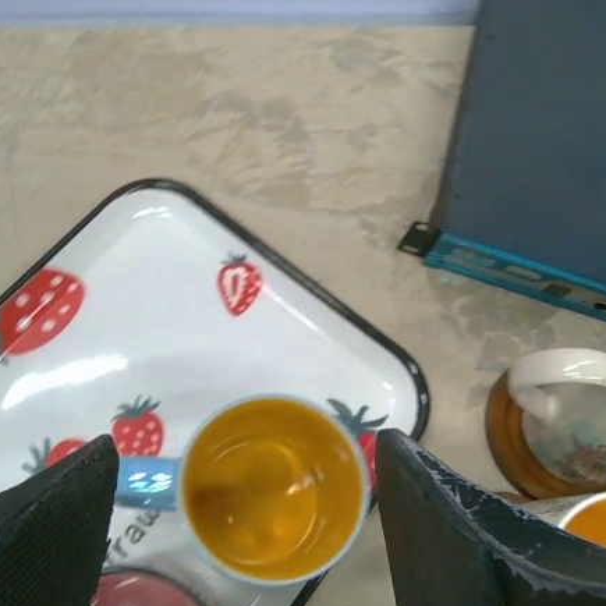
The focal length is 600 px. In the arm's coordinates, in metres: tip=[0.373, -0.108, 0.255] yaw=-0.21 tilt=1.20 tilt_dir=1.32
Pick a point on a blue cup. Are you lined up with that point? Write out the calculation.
Blue cup: at (275, 488)
Where the gripper would land, going straight down: (224, 519)
Error right in the image ~ 0.023 m
Error up in the image ~ 0.009 m
Image right, in the arm's axes = (cos(yaw), sin(yaw)) = (cos(-0.21), sin(-0.21)) = (0.978, -0.208)
Image up, in the arm's axes = (-sin(yaw), cos(yaw)) = (0.208, 0.978)
Move = error right * image right + error up * image up = 0.023 * (0.978, -0.208) + 0.009 * (0.208, 0.978) = (0.024, 0.004) m
New position = tip + move = (0.373, -0.108) + (0.024, 0.004) = (0.397, -0.104) m
Distance to move = sqrt(0.024**2 + 0.004**2) = 0.024 m
Lined up (within 0.02 m)? 0.024 >= 0.02, so no
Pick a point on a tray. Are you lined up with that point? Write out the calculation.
Tray: at (101, 321)
Where the gripper would land, going straight down: (224, 519)
Error right in the image ~ -0.087 m
Error up in the image ~ 0.125 m
Image right, in the arm's axes = (cos(yaw), sin(yaw)) = (cos(-0.21), sin(-0.21)) = (0.978, -0.208)
Image up, in the arm's axes = (-sin(yaw), cos(yaw)) = (0.208, 0.978)
Move = error right * image right + error up * image up = -0.087 * (0.978, -0.208) + 0.125 * (0.208, 0.978) = (-0.059, 0.140) m
New position = tip + move = (0.373, -0.108) + (-0.059, 0.140) = (0.314, 0.032) m
Distance to move = sqrt((-0.059)**2 + 0.140**2) = 0.152 m
Lined up (within 0.02 m)? 0.152 >= 0.02, so no
